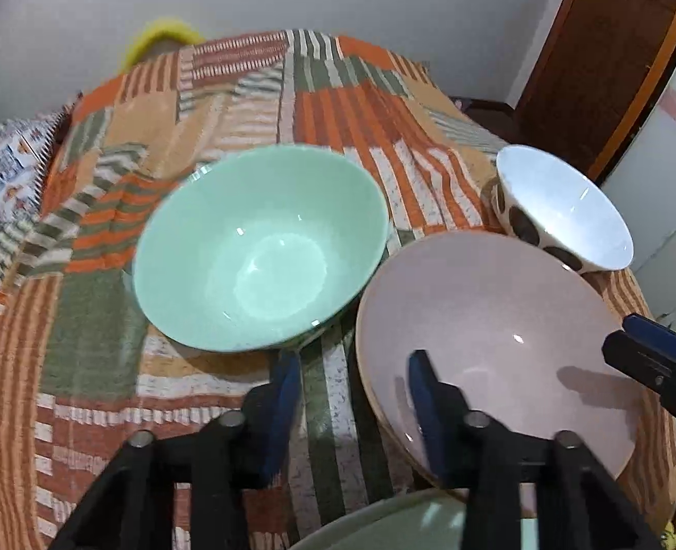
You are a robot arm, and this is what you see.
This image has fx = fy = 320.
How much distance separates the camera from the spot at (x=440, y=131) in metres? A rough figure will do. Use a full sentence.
From where the picture was taken, the spot at (x=440, y=131) is about 0.37 m away.
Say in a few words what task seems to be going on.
Picking up or arranging dishes
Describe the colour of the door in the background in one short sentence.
The door is dark brown.
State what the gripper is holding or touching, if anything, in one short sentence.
The gripper does not appear to be holding anything.
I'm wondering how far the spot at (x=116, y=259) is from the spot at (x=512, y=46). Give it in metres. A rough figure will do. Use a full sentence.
A string stretched from the spot at (x=512, y=46) to the spot at (x=116, y=259) would measure 2.23 m.
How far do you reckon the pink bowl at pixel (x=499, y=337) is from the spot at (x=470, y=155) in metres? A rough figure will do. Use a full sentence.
The distance of the pink bowl at pixel (x=499, y=337) from the spot at (x=470, y=155) is about 0.20 m.
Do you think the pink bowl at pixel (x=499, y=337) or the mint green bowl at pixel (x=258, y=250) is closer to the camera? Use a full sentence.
Weighing the pink bowl at pixel (x=499, y=337) against the mint green bowl at pixel (x=258, y=250) for camera distance, the nearer is the pink bowl.
